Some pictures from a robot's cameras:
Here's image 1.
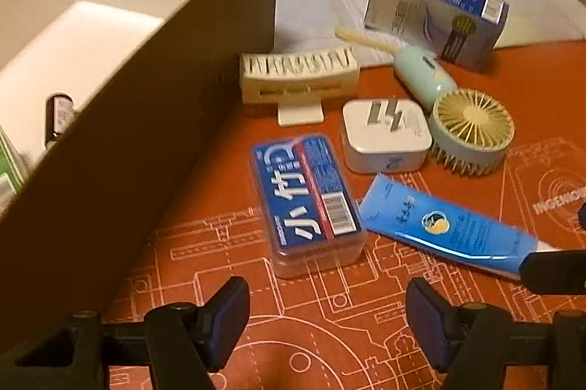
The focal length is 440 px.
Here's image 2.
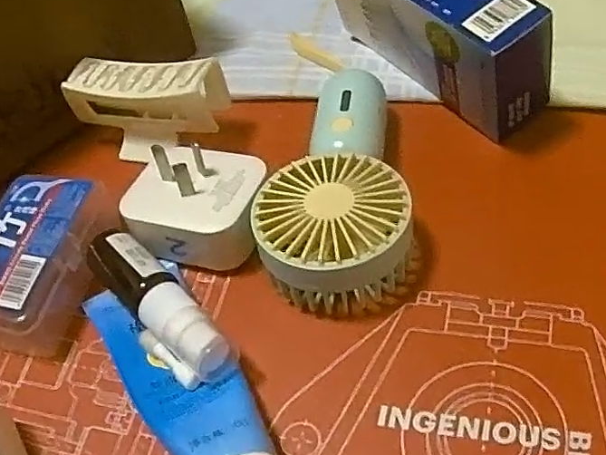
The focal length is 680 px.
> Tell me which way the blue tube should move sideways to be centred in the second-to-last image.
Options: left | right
left
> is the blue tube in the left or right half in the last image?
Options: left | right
left
